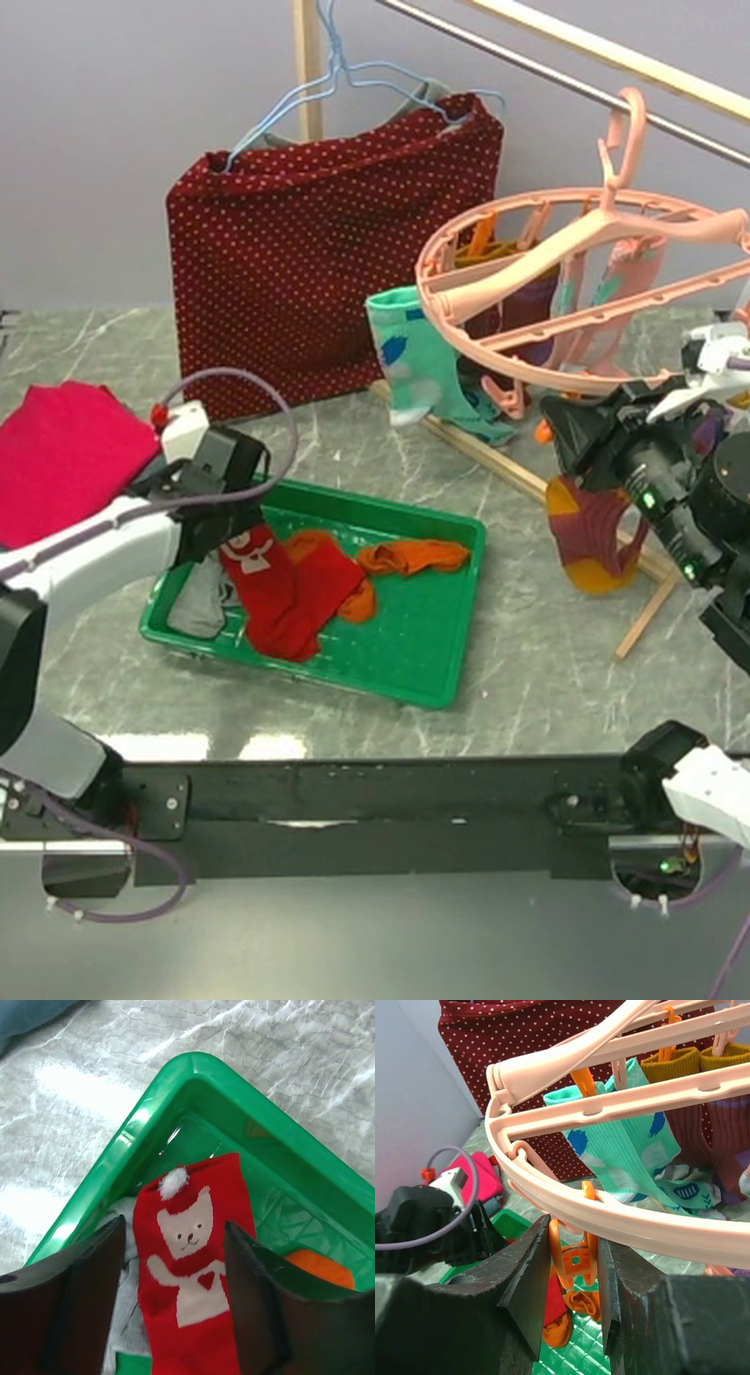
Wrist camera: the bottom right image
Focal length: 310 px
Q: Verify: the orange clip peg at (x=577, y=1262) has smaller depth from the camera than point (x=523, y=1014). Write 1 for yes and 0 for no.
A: 1
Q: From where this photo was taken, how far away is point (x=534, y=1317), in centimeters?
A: 10 cm.
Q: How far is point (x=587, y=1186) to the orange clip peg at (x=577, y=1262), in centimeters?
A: 4 cm.
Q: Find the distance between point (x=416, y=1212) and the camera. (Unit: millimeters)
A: 382 mm.
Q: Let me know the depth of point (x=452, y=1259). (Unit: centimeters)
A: 46 cm.
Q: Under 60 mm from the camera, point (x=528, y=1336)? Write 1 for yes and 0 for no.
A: 0
